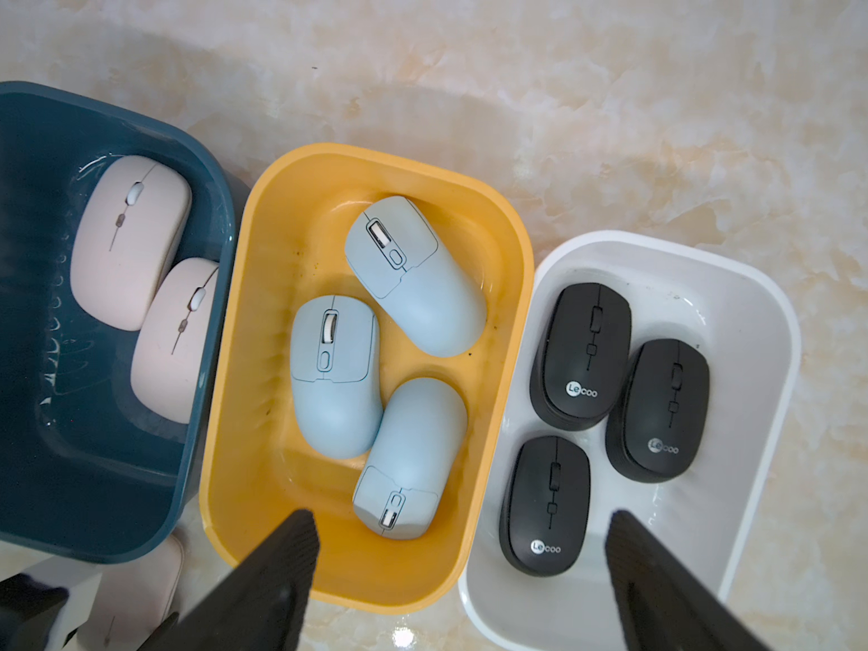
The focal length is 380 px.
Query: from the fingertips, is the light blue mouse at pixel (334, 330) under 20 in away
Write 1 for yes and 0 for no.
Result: 1
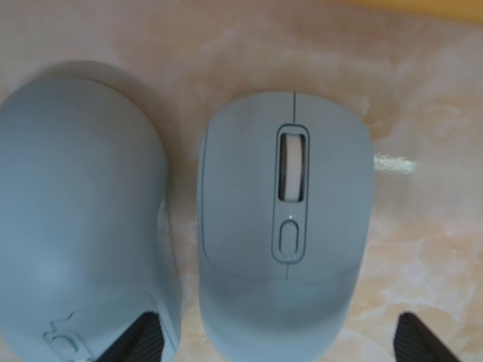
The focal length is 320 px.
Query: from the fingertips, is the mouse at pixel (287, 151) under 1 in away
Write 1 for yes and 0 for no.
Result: 0
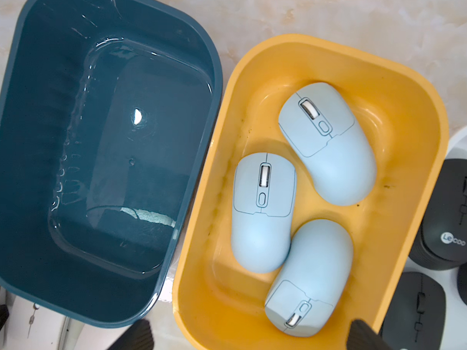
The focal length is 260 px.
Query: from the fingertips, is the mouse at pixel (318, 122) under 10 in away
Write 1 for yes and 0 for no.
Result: 1
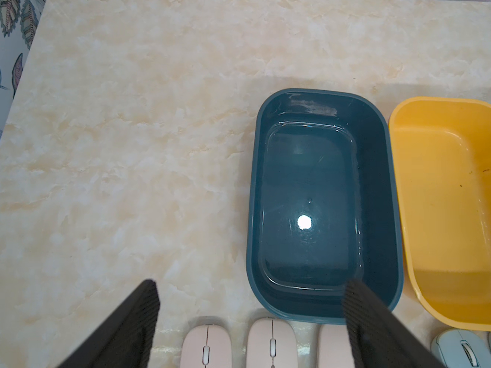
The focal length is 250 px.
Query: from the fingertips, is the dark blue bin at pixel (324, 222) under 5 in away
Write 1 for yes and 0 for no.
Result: 0
